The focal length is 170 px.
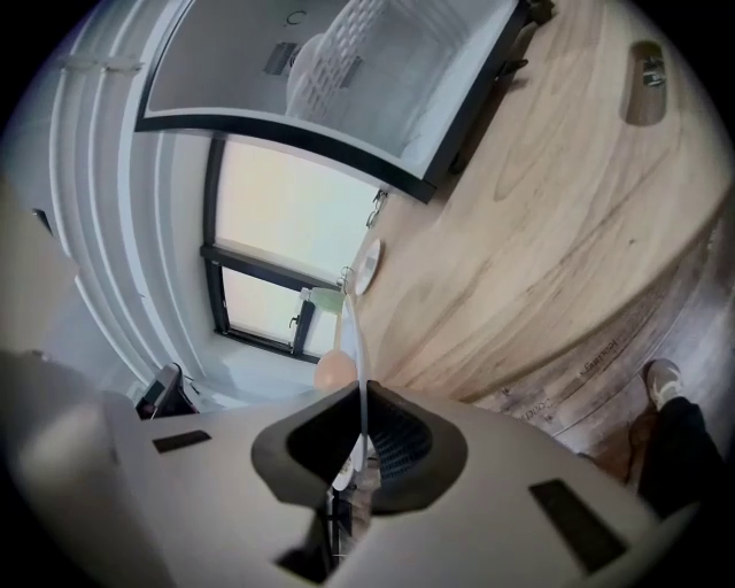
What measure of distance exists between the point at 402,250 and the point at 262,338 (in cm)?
177.9

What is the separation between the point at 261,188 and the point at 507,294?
121.1cm

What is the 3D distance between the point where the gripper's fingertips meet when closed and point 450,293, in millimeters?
107

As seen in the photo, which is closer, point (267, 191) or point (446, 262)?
point (446, 262)

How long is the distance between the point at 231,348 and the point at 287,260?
112.6 cm

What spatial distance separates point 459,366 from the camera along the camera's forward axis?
0.112m

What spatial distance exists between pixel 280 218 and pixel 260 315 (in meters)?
0.887

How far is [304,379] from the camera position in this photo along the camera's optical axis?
1554 mm

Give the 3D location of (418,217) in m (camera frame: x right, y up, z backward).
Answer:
(0.083, 0.128, -0.259)

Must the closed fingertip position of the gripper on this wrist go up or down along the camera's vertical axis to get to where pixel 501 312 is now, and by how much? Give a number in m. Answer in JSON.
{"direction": "up", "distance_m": 0.043}

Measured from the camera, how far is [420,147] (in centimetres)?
15.1

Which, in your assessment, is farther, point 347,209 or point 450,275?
point 347,209

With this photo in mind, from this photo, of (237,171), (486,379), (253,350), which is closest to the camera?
(486,379)

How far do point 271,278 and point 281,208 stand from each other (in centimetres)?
47.3

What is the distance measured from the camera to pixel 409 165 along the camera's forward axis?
0.159m

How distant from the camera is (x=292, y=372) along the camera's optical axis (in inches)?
60.98

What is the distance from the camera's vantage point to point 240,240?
40.07 inches

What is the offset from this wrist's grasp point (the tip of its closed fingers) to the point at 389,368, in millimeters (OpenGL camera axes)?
(35, -34, -95)

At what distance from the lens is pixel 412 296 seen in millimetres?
208

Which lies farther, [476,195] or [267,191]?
[267,191]

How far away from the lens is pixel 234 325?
1.455 metres

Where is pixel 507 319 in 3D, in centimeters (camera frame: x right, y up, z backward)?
(8.7, -1.4, -9.0)

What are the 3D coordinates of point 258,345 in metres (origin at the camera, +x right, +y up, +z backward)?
(-1.087, -0.485, -1.548)

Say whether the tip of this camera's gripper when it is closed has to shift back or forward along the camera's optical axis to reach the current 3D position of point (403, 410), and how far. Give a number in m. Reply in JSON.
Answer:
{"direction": "back", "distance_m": 0.035}

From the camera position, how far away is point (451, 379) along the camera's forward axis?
0.376ft

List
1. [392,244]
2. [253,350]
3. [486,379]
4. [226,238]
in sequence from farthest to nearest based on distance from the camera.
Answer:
[253,350] → [226,238] → [392,244] → [486,379]
